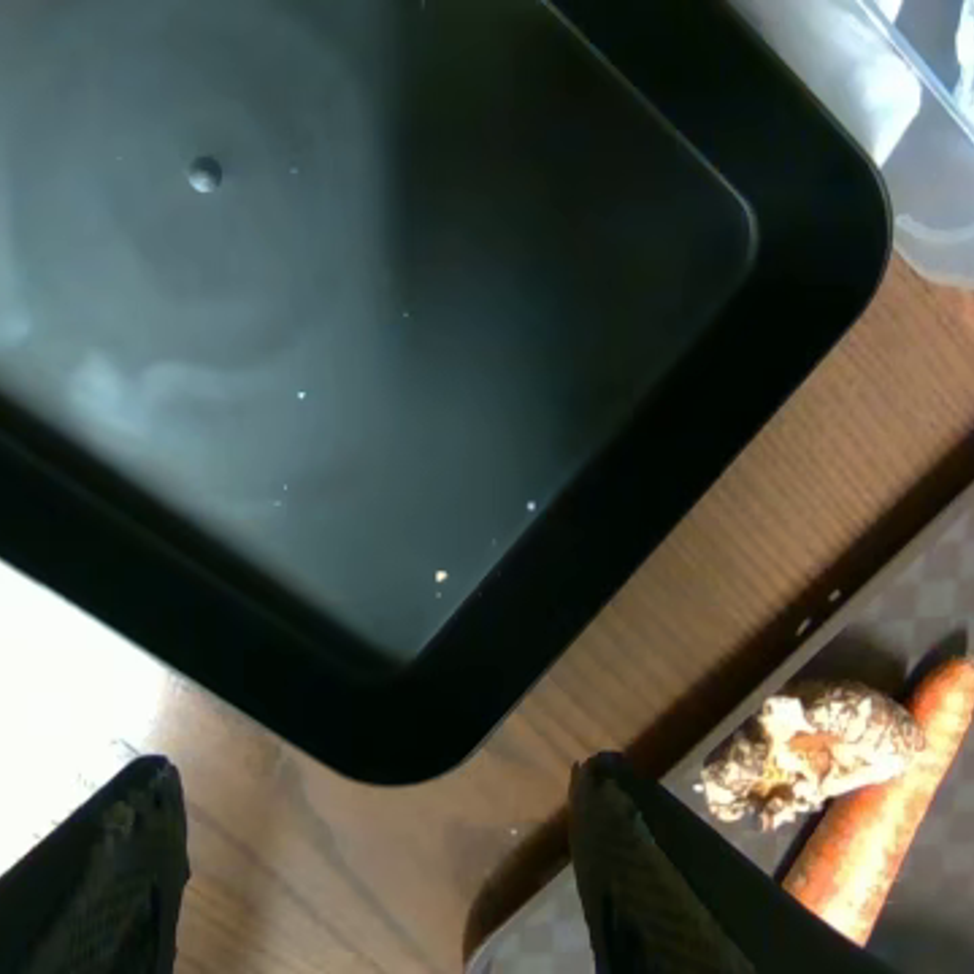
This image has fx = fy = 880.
wrist-cam vertical offset from the gripper's centerline to the orange carrot-like stick at column 845, row 869 (centimeters; positive means down)	15.6
L/R offset from the gripper to the orange carrot-like stick at column 845, row 869 (centimeters; positive means right)	14.7
forward TCP travel left to the orange carrot-like stick at column 845, row 869 (centimeters)	12.3
